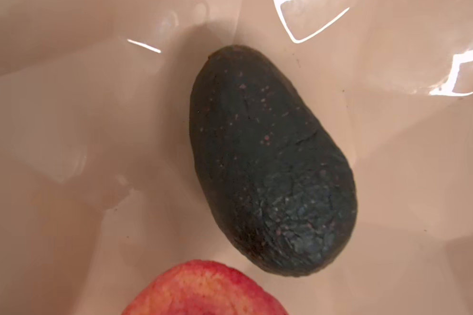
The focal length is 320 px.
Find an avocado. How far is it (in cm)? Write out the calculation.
Location: (274, 174)
Opposite edges: (197, 75), (332, 260)
Span in pixels = √((332 − 197)² + (260 − 75)²) = 229 px
Physical span ≈ 8.2 cm
Depth = focal length × physical span / span in pixels = 320 × 8.2 / 229 = 11.5 cm
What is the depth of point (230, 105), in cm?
11.5
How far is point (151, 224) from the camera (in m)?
0.14
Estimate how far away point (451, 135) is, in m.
0.16
